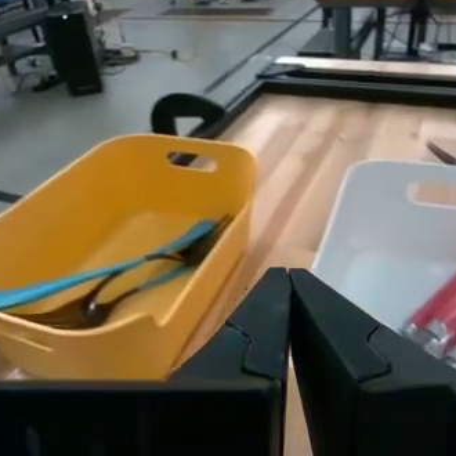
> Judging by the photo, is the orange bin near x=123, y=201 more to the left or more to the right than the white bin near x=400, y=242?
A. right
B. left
B.
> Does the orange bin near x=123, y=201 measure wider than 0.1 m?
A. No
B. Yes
B.
